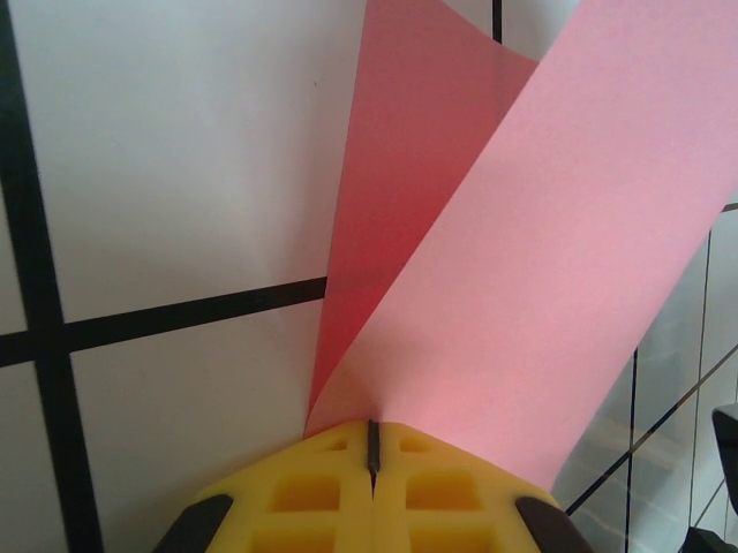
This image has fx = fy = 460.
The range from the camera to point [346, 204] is 87 millimetres.
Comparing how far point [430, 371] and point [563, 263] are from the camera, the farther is point [563, 263].
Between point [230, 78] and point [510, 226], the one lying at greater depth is point [510, 226].
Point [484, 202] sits 103 millimetres from the camera.
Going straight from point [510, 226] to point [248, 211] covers 63 millimetres.
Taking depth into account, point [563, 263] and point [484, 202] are 36 millimetres apart.
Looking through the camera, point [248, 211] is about 75 millimetres away.
